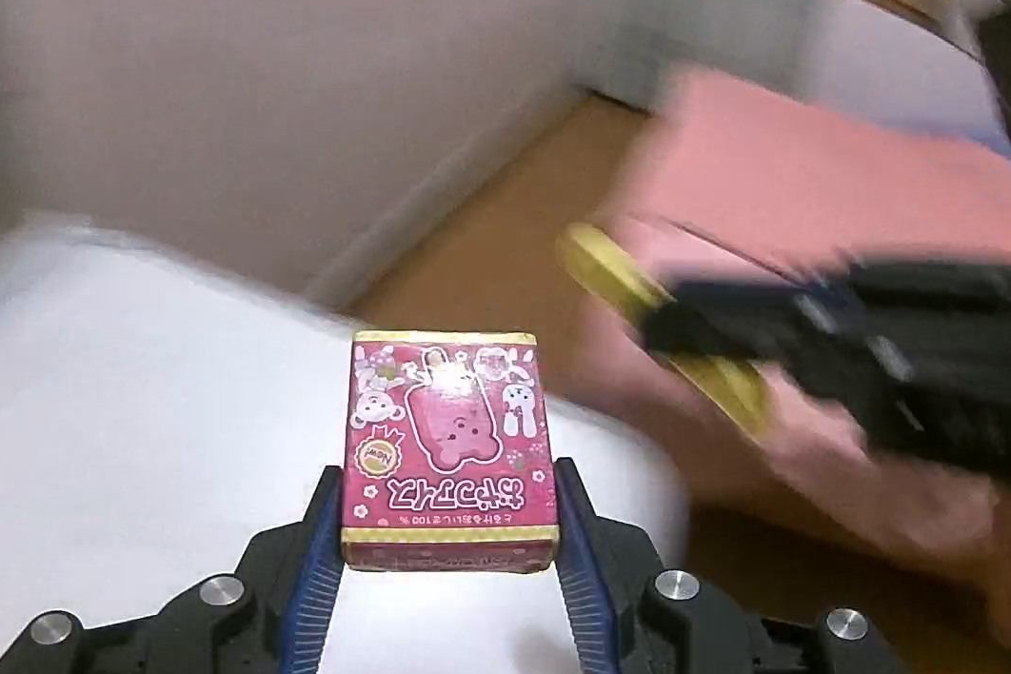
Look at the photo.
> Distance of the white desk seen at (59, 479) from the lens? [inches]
9.1 inches
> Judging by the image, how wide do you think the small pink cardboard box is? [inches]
1.7 inches
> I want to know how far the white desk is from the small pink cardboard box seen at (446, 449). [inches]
8.7 inches
